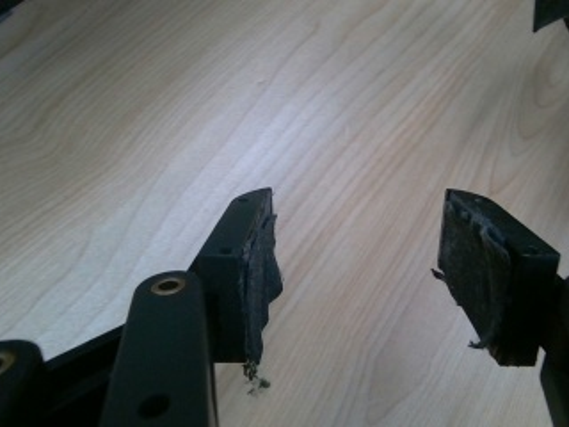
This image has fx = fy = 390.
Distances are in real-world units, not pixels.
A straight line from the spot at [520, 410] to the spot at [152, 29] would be 24.3 cm long.
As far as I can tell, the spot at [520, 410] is 16.1 cm from the camera.
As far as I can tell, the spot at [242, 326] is 7.9 cm from the camera.
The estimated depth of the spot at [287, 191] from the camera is 17.5 cm.
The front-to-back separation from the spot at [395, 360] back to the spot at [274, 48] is 3.9 cm.
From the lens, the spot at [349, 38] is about 20.9 cm away.
